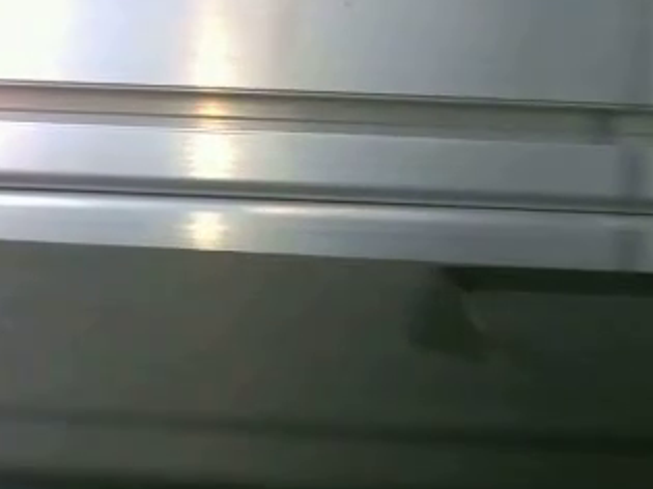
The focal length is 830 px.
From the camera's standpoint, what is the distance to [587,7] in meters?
0.197

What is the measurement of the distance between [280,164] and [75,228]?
0.055 m

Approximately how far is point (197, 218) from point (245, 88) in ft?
0.115

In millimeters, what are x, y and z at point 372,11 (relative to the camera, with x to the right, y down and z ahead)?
(12, -58, 203)

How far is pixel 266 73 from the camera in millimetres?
207

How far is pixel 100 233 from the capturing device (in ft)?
0.710

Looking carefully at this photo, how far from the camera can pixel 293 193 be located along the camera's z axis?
0.211 meters

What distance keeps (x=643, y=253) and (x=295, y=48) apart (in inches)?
4.00

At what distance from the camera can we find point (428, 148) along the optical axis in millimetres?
207

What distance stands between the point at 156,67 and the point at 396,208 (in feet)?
0.227

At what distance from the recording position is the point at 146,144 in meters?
0.214

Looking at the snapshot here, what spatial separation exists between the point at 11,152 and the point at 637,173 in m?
0.159

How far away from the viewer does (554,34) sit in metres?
0.198

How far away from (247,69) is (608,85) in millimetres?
90

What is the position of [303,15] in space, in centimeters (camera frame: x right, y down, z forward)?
(-0.5, -5.7, 20.5)

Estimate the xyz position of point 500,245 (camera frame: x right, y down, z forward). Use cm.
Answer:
(4.4, 0.0, 20.5)

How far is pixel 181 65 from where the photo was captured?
8.20 inches

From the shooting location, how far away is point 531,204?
20.4 centimetres
